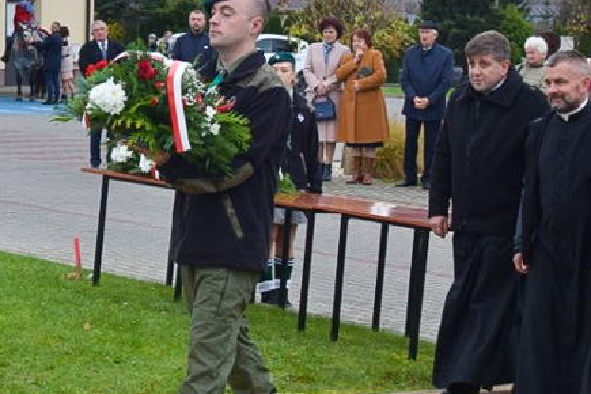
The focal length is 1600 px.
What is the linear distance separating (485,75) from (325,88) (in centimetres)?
1270

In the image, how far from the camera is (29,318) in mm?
10037

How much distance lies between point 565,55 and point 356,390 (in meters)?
2.19

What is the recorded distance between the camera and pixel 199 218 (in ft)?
22.4

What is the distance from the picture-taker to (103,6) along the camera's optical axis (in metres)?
55.3

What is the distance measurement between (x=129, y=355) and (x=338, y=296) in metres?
1.72

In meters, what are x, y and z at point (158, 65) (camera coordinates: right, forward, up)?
(-0.57, 6.61, 0.54)

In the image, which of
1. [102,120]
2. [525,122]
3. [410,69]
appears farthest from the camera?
[410,69]

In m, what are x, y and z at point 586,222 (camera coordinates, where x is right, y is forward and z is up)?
(1.50, 8.33, -0.13)

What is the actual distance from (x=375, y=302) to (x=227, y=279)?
4.21 meters

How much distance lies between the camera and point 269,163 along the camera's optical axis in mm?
6905

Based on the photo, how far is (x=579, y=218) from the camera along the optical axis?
8314mm

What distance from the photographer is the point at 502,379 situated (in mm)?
8698

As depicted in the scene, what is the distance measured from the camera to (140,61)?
659 centimetres

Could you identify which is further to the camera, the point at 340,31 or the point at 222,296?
the point at 340,31

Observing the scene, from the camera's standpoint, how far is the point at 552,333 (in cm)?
834

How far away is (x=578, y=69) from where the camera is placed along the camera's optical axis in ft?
27.5

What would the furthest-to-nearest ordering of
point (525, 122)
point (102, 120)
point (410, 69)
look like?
point (410, 69) > point (525, 122) > point (102, 120)

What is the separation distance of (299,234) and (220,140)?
9.95 metres

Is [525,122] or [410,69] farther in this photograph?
[410,69]

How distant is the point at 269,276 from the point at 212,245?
493 centimetres

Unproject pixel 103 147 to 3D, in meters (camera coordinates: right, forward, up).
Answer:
(-0.83, 6.90, 0.21)

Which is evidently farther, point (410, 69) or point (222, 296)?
point (410, 69)
